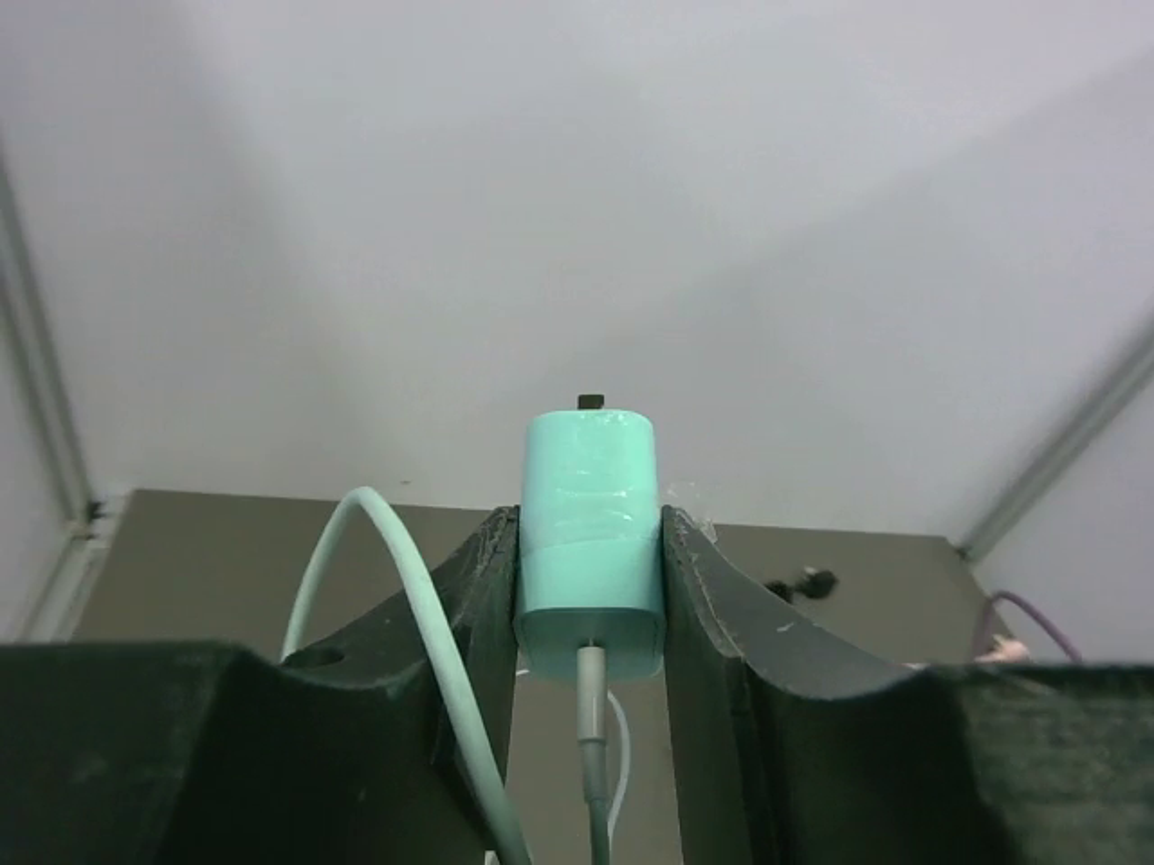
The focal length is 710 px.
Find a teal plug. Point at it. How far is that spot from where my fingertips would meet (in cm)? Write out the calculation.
Where the fingertips would meet: at (590, 524), depth ~ 14.9 cm
Teal plug: at (590, 500), depth ~ 13.1 cm
Forward = object depth - fingertip depth = 13.1 - 14.9 = -1.8 cm
Right of the fingertips ~ 0.0 cm
Down from the fingertips ~ -0.7 cm
Straight-line distance = sqrt(forward**2 + right**2 + down**2) = sqrt((-1.8)**2 + 0.0**2 + (-0.7)**2) = 1.9 cm
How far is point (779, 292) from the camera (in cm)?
72.1
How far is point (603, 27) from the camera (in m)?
0.529
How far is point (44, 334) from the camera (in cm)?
61.9
